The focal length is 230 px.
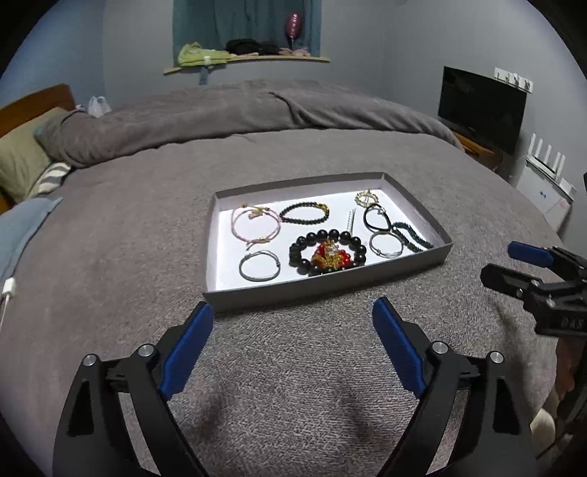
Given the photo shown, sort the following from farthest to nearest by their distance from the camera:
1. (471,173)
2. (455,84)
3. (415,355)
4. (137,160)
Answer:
(455,84) > (137,160) > (471,173) > (415,355)

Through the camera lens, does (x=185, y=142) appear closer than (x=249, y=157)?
No

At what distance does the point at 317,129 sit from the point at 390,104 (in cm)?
38.3

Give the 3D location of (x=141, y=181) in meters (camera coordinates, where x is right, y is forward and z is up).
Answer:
(-0.369, 0.441, 0.147)

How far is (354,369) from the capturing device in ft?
0.55

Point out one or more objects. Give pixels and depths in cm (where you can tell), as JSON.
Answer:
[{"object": "dark braided bracelet", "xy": [410, 236]}, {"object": "grey tray", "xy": [323, 286], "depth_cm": 21.5}, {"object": "silver bangle", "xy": [259, 265]}, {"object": "dark screen", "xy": [481, 106]}, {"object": "big black bead bracelet", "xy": [328, 251]}, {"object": "pink cord bracelet", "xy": [255, 225]}]

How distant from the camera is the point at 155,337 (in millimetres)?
185

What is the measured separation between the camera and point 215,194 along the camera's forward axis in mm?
327

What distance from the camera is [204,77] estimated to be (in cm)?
157.0

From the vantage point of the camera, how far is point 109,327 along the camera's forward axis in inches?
7.22

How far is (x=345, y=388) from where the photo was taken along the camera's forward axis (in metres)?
0.15

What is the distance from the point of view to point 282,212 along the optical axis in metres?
0.33

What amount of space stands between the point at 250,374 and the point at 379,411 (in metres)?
0.11

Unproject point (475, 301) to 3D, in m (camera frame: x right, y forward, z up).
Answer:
(0.215, 0.197, -0.070)

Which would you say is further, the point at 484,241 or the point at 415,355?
the point at 484,241

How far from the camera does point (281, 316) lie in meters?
0.21

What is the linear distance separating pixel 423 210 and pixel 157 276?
0.37 meters

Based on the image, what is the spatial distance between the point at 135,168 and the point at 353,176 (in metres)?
0.57
